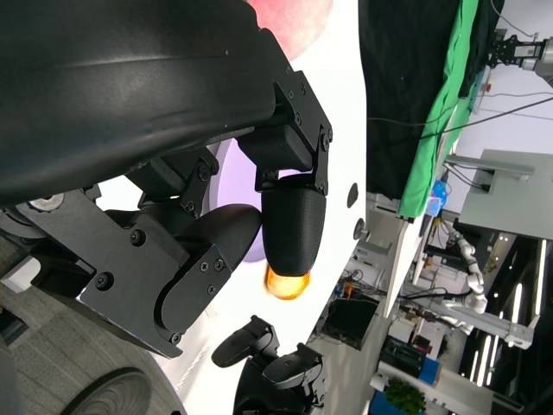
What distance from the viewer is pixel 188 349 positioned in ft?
1.261

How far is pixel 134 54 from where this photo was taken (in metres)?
0.062

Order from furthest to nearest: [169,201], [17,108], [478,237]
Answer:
[478,237]
[169,201]
[17,108]

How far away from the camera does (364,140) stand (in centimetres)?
71.2

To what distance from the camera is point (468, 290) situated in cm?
205.7

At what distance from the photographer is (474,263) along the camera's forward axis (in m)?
1.978

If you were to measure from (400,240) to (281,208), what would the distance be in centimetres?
115.6

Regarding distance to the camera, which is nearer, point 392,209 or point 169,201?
point 169,201

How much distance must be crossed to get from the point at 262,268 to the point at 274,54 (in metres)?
0.397

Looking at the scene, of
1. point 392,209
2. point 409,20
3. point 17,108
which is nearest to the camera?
point 17,108

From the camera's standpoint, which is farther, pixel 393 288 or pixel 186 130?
pixel 393 288

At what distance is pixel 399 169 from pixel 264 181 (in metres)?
0.947

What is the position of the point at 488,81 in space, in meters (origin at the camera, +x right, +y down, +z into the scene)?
(0.984, -0.597, 1.609)

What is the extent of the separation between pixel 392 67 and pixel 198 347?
76.7 centimetres

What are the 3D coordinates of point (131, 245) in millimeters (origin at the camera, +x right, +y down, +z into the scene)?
(-36, 9, 82)

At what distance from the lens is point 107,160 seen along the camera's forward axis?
0.061 meters

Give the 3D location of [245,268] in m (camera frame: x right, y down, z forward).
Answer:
(-0.046, 0.079, 0.444)

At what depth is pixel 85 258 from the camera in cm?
7.3

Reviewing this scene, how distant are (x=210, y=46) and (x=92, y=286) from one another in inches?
2.34

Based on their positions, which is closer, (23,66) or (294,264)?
(23,66)

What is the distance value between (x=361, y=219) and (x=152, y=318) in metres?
0.825

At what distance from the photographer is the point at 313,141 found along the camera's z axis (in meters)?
0.132

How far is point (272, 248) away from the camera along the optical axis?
135 millimetres
